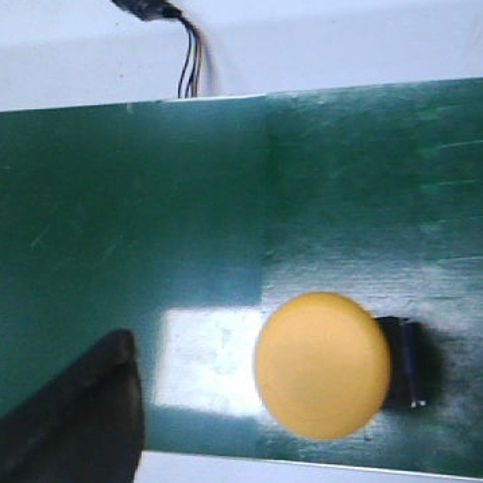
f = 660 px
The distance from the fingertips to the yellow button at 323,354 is 2.6 inches.
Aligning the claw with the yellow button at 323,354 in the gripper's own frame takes 0.1 inches left and 1.4 inches down.
